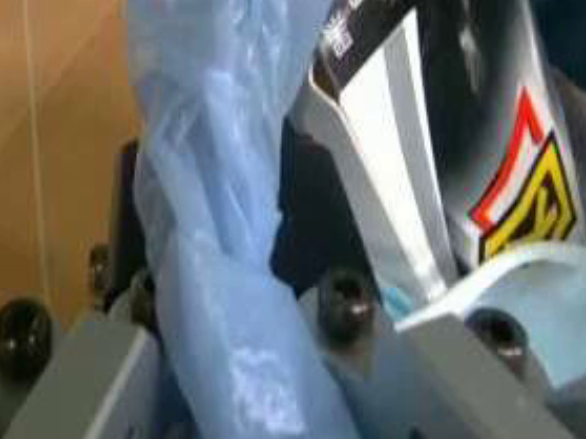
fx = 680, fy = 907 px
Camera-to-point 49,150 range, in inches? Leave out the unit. 20.6
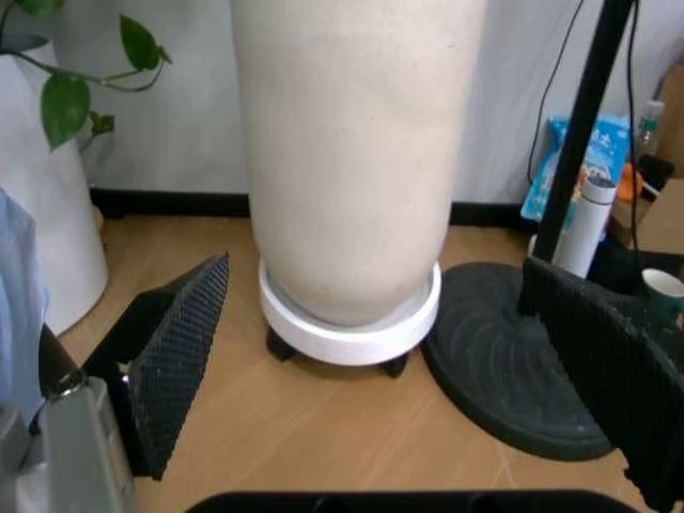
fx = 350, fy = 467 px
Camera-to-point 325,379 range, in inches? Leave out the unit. 27.4
